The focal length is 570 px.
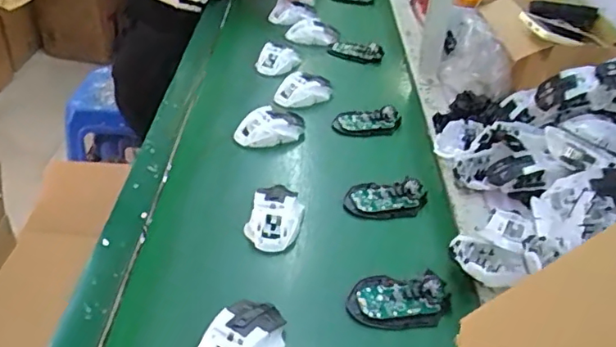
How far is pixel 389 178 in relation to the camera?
0.794 m

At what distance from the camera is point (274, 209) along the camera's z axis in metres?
0.709

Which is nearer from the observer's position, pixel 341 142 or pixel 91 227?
pixel 341 142

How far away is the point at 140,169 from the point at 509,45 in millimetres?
605

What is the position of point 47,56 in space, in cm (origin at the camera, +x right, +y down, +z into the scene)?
(-118.4, -53.1, 257.8)

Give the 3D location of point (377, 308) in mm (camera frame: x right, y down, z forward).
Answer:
(76, 149, 621)

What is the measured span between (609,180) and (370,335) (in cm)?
35.1

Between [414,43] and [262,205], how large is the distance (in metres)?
0.632

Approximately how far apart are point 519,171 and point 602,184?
10.4 cm

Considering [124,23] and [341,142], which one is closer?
[341,142]

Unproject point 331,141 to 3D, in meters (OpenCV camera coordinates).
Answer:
(0.038, -0.051, 0.917)

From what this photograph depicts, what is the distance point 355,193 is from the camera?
2.552 ft

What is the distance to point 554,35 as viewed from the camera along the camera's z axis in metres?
0.839

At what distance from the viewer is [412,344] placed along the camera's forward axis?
0.596m

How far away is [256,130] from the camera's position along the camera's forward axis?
0.863 meters

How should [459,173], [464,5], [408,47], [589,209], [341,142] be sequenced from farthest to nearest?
[408,47], [464,5], [341,142], [459,173], [589,209]

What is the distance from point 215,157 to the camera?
876mm

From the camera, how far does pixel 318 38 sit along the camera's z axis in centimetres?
116.9

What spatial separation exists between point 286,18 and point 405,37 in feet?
0.886

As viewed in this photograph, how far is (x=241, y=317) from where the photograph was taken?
56.8cm

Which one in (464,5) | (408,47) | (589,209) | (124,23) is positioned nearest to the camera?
(589,209)

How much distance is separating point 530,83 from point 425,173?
0.831 feet

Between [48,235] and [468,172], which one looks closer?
[468,172]
